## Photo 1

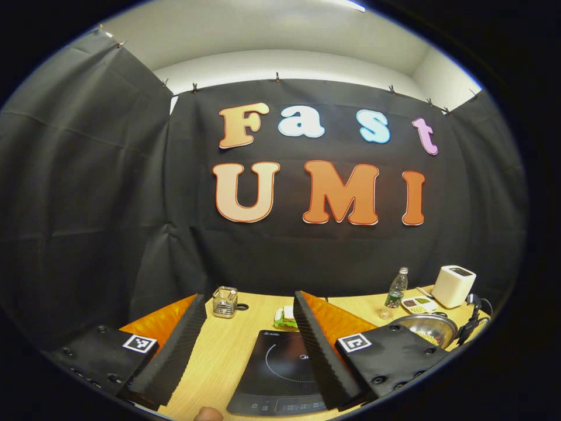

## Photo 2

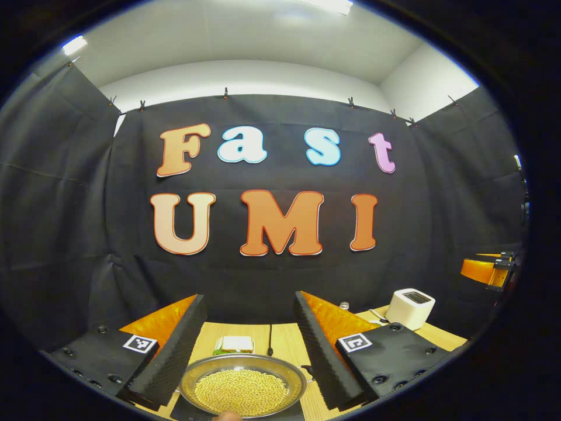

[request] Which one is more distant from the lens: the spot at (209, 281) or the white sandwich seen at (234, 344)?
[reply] The spot at (209, 281)
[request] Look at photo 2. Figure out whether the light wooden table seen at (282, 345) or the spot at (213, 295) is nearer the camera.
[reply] The light wooden table seen at (282, 345)
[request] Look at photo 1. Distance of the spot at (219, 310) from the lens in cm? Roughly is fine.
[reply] 53 cm
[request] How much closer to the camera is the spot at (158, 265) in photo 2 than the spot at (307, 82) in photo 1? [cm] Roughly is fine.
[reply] 12 cm
